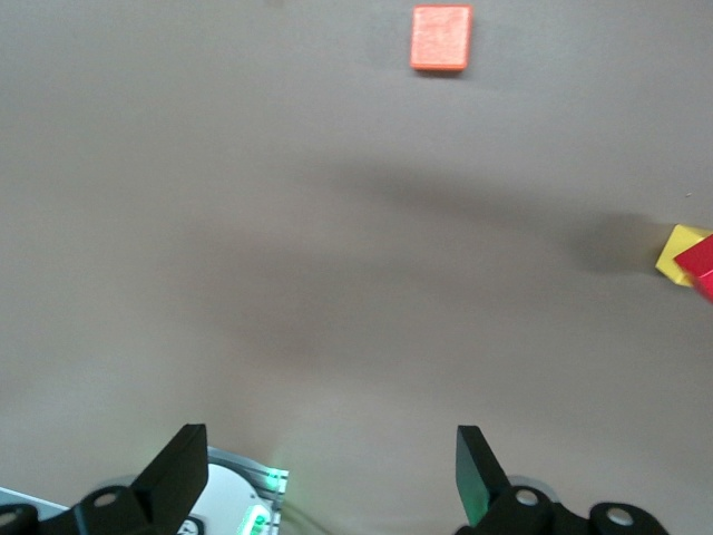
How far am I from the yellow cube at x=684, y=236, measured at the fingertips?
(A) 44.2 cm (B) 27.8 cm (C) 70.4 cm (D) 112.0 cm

(A)

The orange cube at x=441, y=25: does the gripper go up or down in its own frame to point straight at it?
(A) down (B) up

(B)

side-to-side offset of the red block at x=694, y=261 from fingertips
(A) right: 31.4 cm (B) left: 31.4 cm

(A)

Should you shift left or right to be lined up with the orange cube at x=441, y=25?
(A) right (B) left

(A)

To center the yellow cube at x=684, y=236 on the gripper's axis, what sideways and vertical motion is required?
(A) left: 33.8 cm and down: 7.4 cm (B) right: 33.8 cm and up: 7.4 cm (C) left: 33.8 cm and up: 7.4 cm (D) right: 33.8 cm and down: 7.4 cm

(B)

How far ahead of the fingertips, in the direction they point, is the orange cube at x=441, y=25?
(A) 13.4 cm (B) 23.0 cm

(B)

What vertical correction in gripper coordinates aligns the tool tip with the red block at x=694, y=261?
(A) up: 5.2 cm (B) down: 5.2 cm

(A)

